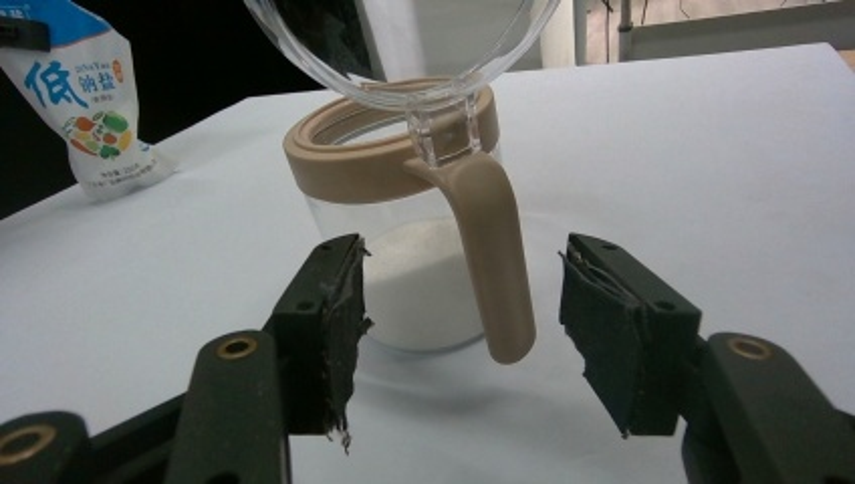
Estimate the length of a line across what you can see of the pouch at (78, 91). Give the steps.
Real size ≈ 9.4 cm
Opposite edges: (41, 117), (132, 56)
Size in the image = √((132 − 41)² + (117 − 56)²) = 110 px
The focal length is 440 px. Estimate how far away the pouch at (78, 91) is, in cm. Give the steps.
Depth = focal length × real size / size in the image = 440 × 9.4 / 110 = 37.6 cm
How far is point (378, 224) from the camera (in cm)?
14.8
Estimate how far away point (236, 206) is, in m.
0.353
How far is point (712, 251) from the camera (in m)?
0.199
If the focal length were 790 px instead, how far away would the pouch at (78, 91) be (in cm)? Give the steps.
Depth = focal length × real size / size in the image = 790 × 9.4 / 110 = 67.5 cm
